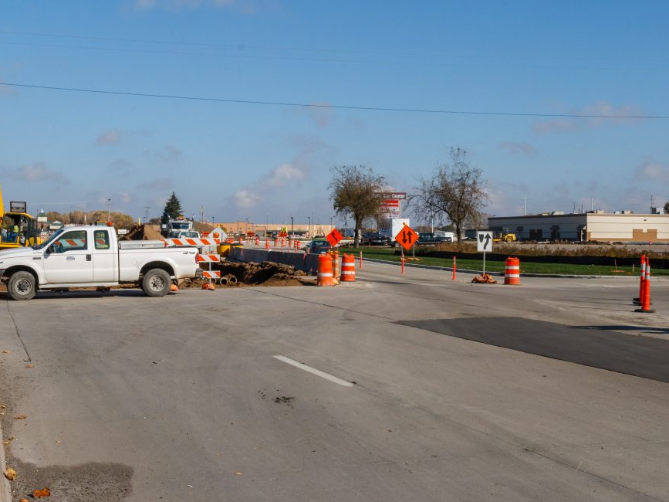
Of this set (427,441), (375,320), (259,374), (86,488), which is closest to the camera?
(86,488)

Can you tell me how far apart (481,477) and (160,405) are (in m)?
4.01

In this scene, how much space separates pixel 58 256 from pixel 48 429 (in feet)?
47.2

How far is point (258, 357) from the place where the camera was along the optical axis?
1166 cm

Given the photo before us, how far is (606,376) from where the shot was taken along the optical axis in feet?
34.4

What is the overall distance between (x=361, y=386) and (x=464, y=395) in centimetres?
131

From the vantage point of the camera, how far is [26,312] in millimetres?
17850

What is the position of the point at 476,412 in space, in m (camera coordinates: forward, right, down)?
(8.43, 1.58, 1.79)

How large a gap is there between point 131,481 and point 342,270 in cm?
2178

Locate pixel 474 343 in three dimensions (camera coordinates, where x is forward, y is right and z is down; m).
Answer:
(13.52, 2.49, 1.65)

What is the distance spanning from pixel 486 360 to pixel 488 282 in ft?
63.0

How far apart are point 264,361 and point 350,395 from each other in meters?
2.52

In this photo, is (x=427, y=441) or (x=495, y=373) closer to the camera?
(x=427, y=441)

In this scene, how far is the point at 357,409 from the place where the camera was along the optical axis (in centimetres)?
850

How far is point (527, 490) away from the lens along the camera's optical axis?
5.92 metres

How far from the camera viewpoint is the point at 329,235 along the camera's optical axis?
34.6 m

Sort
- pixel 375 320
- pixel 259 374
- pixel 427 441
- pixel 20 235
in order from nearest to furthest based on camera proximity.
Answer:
pixel 427 441 → pixel 259 374 → pixel 375 320 → pixel 20 235

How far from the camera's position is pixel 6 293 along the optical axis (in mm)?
21896

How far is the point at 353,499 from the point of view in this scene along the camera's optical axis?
5742mm

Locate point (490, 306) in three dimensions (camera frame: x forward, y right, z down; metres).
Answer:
(20.00, 4.11, 1.48)

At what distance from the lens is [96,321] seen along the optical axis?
16055mm

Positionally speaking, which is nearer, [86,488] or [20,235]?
[86,488]
